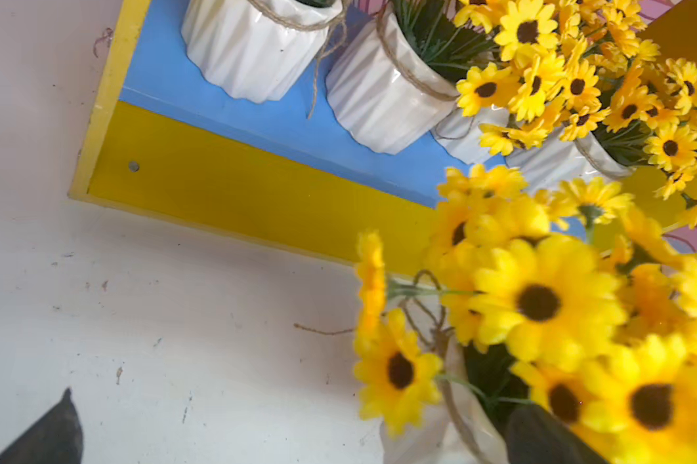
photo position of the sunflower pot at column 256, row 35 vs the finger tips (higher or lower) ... higher
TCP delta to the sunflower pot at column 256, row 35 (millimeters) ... 20 left, 41 up, 207 forward
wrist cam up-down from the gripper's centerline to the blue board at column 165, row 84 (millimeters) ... 12 up
